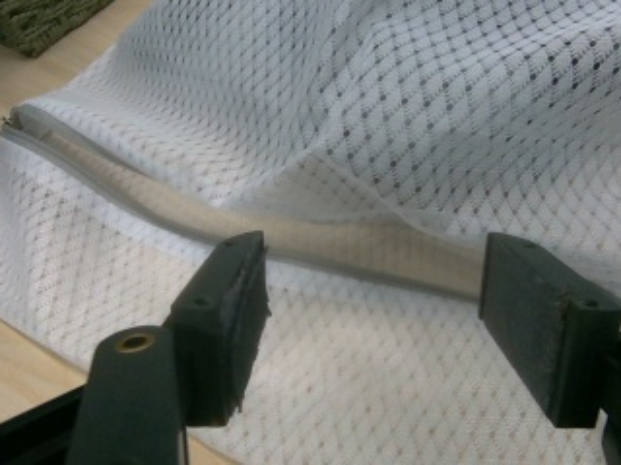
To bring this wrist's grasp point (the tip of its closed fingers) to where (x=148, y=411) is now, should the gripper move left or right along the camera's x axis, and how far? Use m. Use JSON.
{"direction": "left", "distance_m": 0.036}

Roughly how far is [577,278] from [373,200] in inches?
3.04

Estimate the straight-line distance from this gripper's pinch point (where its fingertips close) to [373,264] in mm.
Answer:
70

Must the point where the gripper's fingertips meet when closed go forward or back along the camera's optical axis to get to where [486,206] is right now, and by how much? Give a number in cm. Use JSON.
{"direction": "forward", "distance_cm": 2.3}

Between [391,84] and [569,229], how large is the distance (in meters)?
0.075

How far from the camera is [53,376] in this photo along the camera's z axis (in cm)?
18.0

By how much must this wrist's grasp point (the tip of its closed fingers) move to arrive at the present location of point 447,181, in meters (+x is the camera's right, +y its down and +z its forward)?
(0.030, -0.023, 0.025)

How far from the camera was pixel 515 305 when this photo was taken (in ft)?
0.279

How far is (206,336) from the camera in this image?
0.069 m

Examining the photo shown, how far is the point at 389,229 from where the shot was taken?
18.2 centimetres

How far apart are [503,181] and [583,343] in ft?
0.263

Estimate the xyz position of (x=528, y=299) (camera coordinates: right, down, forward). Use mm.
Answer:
(43, 13, 80)

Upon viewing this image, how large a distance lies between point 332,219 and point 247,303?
0.089 metres

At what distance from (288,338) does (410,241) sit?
0.065 m

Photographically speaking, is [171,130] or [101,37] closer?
[171,130]

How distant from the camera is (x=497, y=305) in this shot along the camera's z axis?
9.3cm

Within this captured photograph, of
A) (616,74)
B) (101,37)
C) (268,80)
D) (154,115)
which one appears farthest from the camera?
(101,37)

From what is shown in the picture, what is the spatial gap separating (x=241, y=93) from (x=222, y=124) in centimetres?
1.9

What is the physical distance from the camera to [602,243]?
0.133 metres

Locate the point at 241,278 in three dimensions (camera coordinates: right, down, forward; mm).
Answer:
(-13, 9, 83)

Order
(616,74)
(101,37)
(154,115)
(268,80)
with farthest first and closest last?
(101,37), (154,115), (268,80), (616,74)

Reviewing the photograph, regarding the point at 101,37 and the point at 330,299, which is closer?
the point at 330,299

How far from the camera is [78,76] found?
0.265 metres

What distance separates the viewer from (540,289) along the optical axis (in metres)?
0.076

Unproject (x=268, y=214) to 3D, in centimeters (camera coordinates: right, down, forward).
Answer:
(-1.6, -0.7, 16.6)

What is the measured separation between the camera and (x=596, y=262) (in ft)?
0.434

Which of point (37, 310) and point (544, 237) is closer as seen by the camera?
point (544, 237)
